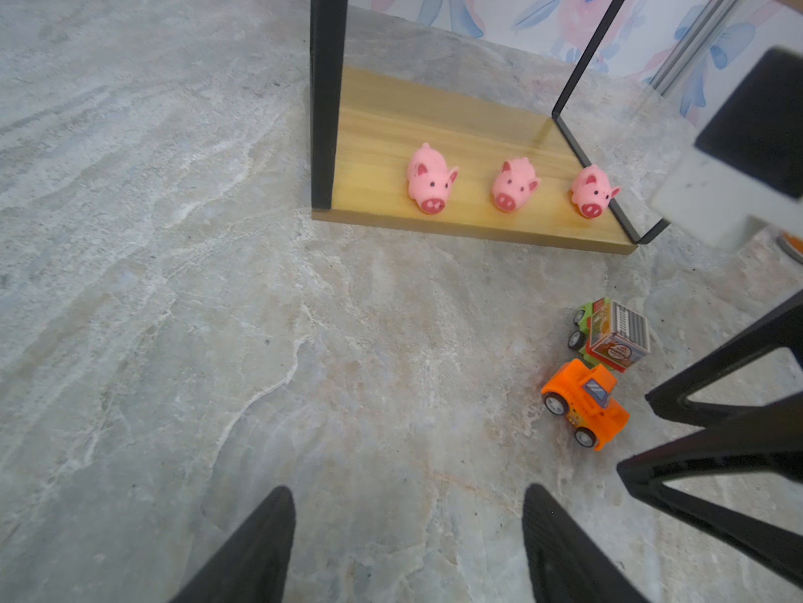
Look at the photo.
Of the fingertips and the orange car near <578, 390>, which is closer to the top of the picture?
The orange car near <578, 390> is nearer the top of the picture than the fingertips.
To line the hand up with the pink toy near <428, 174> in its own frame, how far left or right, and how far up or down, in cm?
The sideways and vertical offset from the gripper's axis to the pink toy near <428, 174> is 1.6 cm right and 6.0 cm up.
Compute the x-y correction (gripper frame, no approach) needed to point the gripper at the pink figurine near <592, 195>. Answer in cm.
To center the pink figurine near <592, 195> on the tool axis, the gripper moves 16.5 cm right and 3.7 cm up.
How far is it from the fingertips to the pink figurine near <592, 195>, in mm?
The fingertips are 296 mm from the pink figurine near <592, 195>.
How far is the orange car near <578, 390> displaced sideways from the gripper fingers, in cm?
Maybe 9.7 cm right.
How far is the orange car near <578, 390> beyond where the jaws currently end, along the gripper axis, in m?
0.088 m forward.
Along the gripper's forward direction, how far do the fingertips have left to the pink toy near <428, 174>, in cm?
18.7 cm forward.
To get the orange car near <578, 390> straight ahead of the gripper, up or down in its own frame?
In the gripper frame, pointing straight at the orange car near <578, 390> requires the gripper to move down.
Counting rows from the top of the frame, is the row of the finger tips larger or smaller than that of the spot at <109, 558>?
The row number is smaller for the finger tips.
